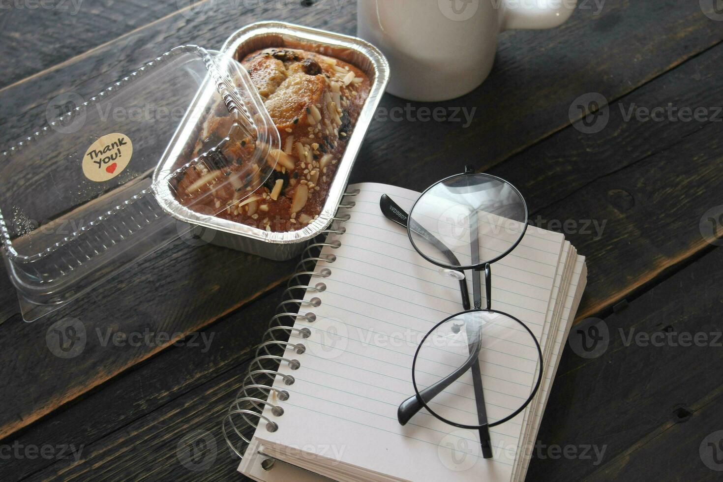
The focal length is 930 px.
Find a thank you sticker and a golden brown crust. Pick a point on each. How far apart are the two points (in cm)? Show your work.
Thank you sticker: pixel (107, 157), depth: about 45.6 cm
Golden brown crust: pixel (303, 132), depth: about 46.7 cm
Difference in the image plane: about 9.6 cm
Depth difference = 46.7 - 45.6 = 1.1 cm
Straight-line distance = sqrt(difference in the image plane^2 + depth difference^2) = sqrt(9.6^2 + 1.1^2) = 9.7 cm
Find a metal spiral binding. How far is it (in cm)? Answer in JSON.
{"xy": [275, 346], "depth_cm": 45.6}
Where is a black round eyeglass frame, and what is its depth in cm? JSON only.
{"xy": [455, 265], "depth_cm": 44.7}
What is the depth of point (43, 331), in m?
0.469
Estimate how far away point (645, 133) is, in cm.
51.3
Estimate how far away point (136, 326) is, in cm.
46.8
